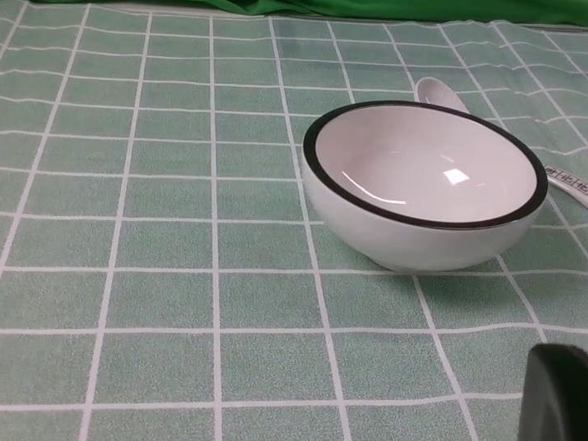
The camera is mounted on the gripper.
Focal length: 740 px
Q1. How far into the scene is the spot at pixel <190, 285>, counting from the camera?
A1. Close to 333 mm.

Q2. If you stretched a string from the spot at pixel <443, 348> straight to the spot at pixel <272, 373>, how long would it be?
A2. Estimated: 76 mm.

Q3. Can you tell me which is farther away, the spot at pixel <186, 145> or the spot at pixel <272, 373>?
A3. Probably the spot at pixel <186, 145>.

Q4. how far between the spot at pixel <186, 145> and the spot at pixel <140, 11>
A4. That's roughly 208 mm.

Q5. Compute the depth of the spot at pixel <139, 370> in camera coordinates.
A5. About 290 mm.

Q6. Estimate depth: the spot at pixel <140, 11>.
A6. About 589 mm from the camera.

